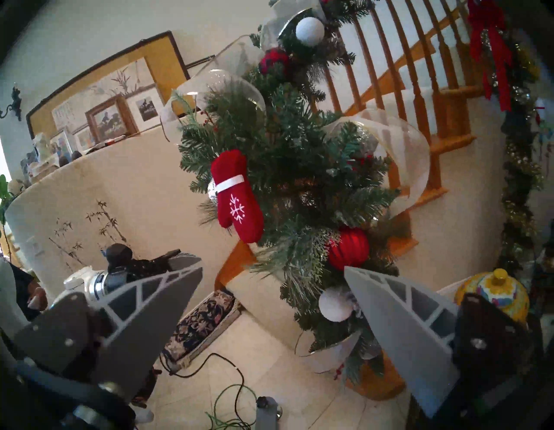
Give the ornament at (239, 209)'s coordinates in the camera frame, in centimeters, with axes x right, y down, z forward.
-4.5, -0.5, 28.0
